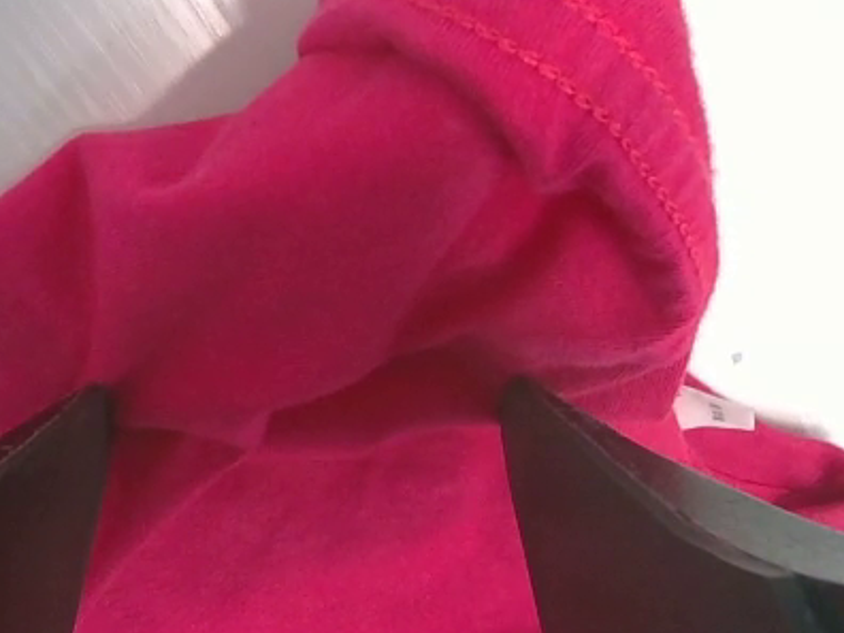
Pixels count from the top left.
> Suppose the robot wants the small white label at [715, 410] to leave its view as fast as possible. Should it rotate the camera left or right?
left
> If the items were numbered upward starting from the bottom of the picture, which of the small white label at [715, 410] or the stitched hem at [531, 7] gets the smaller number?
the small white label
> Suppose one were moved onto the camera's line of sight to the other, both keeping their distances. Which of the stitched hem at [531, 7] or the small white label at [715, 410] would do the blocking?
the stitched hem
> Does a push to the left in the image carry the small white label at [715, 410] toward or away from the stitched hem at [531, 7]?
toward
> Which of the stitched hem at [531, 7] or the small white label at [715, 410] would a ball rolled straight from the camera at constant speed hit first, if aimed at each in turn?
the stitched hem
> If your eyes travel up the frame, which of the stitched hem at [531, 7] or the small white label at [715, 410] is the final one they meet?
the stitched hem
